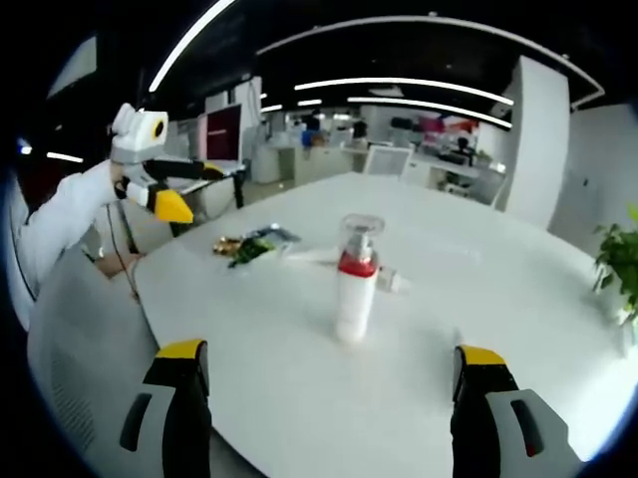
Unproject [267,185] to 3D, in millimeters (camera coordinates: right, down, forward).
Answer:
(-1132, -1117, 3495)

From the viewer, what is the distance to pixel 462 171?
202.9 centimetres

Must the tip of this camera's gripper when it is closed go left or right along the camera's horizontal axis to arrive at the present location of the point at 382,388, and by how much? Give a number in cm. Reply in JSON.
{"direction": "right", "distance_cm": 4.7}

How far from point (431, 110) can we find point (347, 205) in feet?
14.064

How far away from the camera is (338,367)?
22.8 centimetres

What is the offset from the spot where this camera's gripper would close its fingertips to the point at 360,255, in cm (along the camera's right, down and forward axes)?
(1.5, -4.9, 6.9)

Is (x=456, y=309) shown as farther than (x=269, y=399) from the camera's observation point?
Yes

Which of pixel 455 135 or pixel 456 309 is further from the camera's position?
pixel 455 135

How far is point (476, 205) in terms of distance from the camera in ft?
2.710

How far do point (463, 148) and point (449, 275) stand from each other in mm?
4179

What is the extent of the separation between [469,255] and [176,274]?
68.3 cm

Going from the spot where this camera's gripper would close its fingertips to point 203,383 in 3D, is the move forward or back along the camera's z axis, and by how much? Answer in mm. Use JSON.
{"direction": "back", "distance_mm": 62}

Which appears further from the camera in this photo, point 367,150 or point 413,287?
point 367,150

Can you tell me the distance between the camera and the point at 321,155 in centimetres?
272.8

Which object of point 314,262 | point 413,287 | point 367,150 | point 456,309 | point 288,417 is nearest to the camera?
point 288,417

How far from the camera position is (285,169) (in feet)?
11.343

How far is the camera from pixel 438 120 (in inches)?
133.37

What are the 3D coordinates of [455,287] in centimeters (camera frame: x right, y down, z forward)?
(23.7, 7.4, 35.3)

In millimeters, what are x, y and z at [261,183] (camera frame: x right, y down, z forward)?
(-1263, -1177, 3536)

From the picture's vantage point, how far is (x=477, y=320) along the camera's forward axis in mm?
280

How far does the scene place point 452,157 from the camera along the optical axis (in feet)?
8.722

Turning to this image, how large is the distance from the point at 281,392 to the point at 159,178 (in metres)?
0.325

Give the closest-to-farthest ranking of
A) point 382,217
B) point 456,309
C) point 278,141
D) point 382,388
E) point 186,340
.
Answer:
point 382,388 < point 186,340 < point 456,309 < point 382,217 < point 278,141

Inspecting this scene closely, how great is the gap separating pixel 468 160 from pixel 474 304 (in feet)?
11.730

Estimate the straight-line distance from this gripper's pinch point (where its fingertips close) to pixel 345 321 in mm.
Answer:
112

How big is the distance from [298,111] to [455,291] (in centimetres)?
507.3

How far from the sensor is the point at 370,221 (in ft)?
0.640
